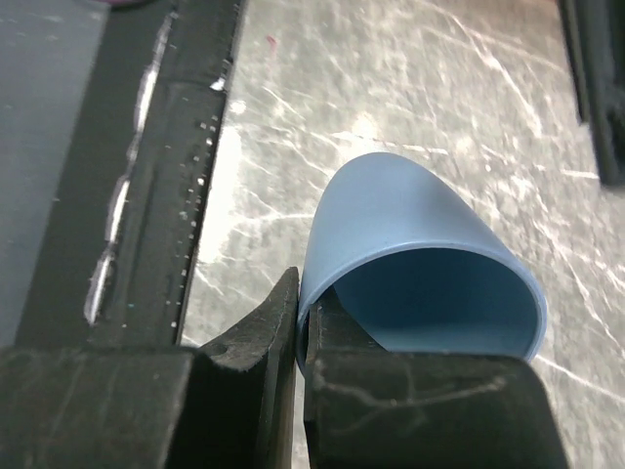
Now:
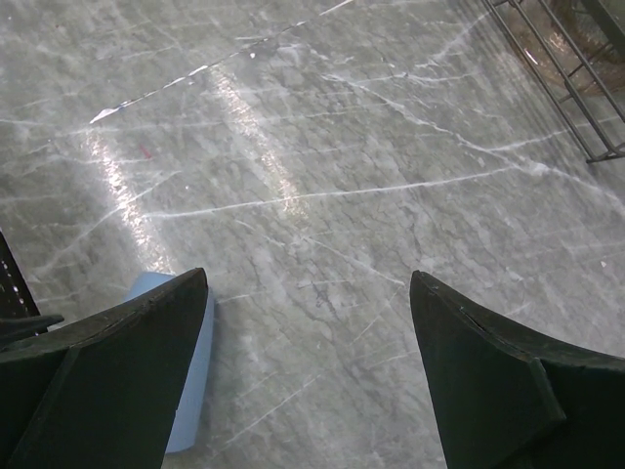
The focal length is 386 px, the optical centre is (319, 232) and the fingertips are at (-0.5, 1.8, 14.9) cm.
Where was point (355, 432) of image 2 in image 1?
out of view
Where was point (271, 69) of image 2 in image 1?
[496, 189]
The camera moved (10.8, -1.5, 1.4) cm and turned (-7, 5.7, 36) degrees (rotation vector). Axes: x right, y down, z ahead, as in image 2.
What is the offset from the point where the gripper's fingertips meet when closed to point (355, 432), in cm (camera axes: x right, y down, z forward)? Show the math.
Match in image 1: out of view, so can't triangulate
Depth by eye ≈ 30.1 cm
Right of the camera = (x − centre x) × depth / focal length = (355 − 319) × 30.1 / 386 = 2.8 cm
Down from the camera = (y − centre y) × depth / focal length = (432 − 232) × 30.1 / 386 = 15.6 cm
From the fingertips = (right, down, depth) − fingertips = (2.8, 15.6, 30.1) − (-0.5, 1.8, 14.9) = (3.3, 13.8, 15.2) cm
Between the fingers? no
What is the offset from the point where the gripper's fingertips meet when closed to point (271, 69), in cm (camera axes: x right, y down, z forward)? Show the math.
Match in image 1: (496, 189)
Lens distortion: small
Corrected for the turn = (496, 189) rotated by (7, -5.7, -36) degrees = (387, 60)
Shift in x = 387 − 271 = 116 px
Pixels from centre = 387 − 319 = 68 px
Depth = (focal length × move right − pixels from centre × move ahead) / shift = (386 × 10.8 − 68 × 1.4) / 116 = (4168.8 − 95.2) / 116 = 4073.6 / 116 = 35.1 cm
Right of the camera = (x − centre x) × depth / focal length = (271 − 319) × 35.1 / 386 = -4.4 cm
Down from the camera = (y − centre y) × depth / focal length = (69 − 232) × 35.1 / 386 = -14.8 cm
From the fingertips = (right, down, depth) − fingertips = (-4.4, -14.8, 35.1) − (-0.5, 1.8, 14.9) = (-3.9, -16.6, 20.2) cm
Between the fingers? no
